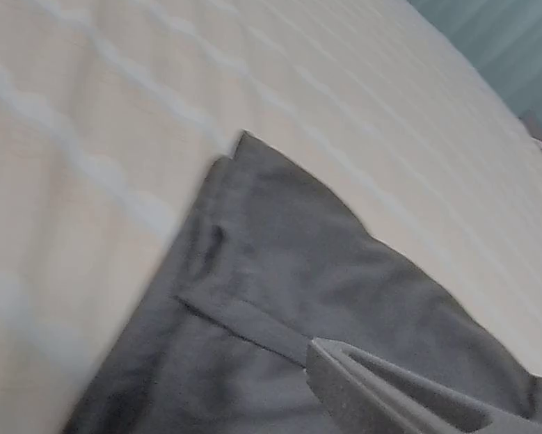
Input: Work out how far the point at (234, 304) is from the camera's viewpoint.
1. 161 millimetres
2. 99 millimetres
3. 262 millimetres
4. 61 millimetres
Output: 1.
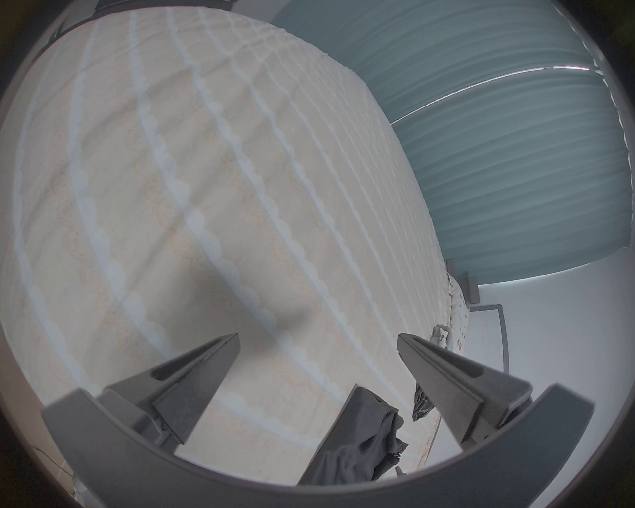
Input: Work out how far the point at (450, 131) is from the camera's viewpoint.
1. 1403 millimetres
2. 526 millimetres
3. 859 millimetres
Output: 3.
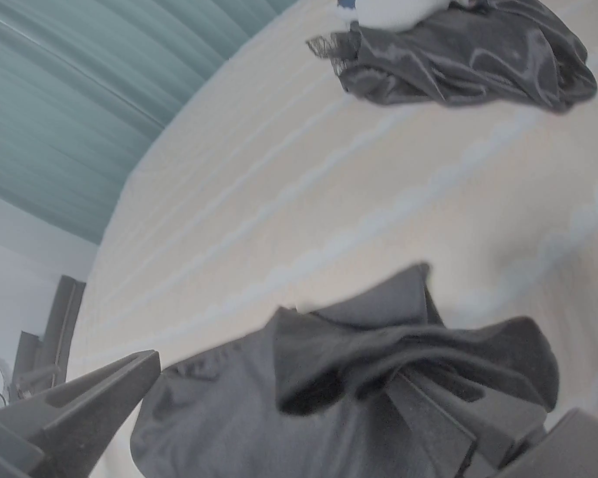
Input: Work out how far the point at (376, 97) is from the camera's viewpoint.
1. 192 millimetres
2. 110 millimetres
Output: 1.
